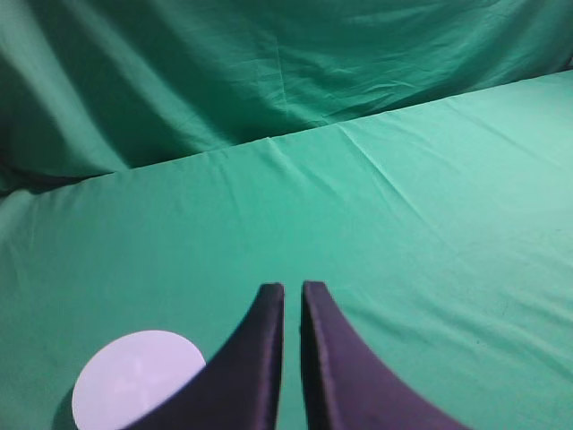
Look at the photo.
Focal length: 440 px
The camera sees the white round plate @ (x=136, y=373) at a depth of 0.416 metres.
